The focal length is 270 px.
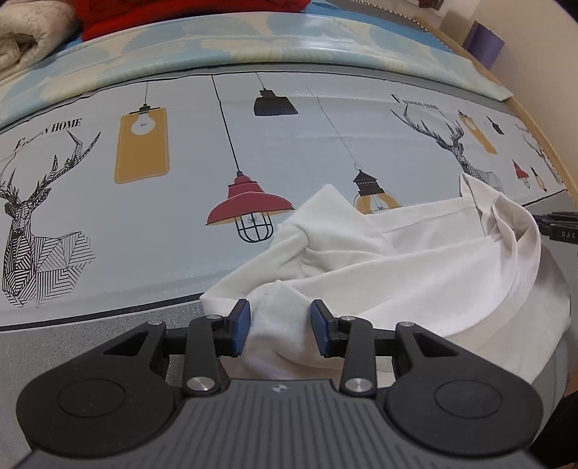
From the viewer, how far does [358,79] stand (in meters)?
0.41

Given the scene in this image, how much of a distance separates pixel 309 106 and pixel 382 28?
22.99 inches

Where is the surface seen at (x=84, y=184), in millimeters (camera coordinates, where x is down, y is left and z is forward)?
(-60, 206, 219)

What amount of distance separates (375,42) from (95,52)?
2.154 ft

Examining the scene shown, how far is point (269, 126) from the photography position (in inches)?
11.72

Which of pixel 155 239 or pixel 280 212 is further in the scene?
pixel 280 212

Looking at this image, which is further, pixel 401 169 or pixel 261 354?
pixel 401 169

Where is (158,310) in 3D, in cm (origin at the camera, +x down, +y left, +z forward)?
(5.2, 9.6, 18.8)

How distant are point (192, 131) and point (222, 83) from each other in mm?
114

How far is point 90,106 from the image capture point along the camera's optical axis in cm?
26.7

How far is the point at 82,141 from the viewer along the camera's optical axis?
241 millimetres

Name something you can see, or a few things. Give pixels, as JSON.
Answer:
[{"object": "white garment", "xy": [415, 253]}]

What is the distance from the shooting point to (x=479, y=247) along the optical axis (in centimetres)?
24.1

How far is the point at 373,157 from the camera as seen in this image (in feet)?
1.01

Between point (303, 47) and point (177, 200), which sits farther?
point (303, 47)

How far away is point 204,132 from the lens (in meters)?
0.28

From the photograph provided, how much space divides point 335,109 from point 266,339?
12.55 inches

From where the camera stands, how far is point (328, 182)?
10.79 inches
